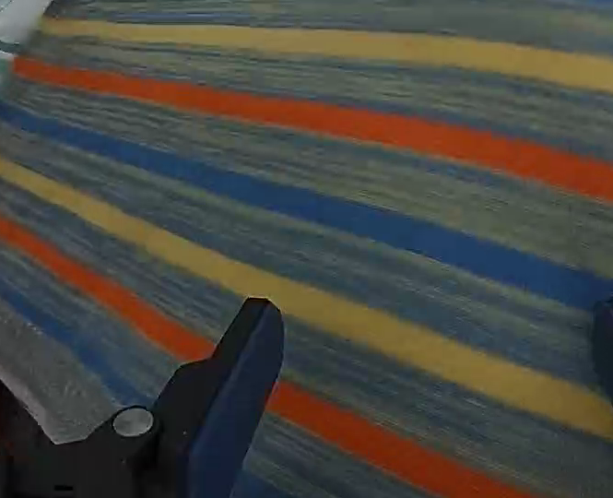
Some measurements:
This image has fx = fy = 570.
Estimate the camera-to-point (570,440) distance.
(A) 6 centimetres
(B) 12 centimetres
B
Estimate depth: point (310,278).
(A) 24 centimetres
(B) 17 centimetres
B
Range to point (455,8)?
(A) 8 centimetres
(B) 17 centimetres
B
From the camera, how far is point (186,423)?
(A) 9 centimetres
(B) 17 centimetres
A
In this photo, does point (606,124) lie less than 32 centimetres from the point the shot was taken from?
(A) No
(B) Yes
B
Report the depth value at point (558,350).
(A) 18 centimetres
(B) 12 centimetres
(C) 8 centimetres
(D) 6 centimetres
B
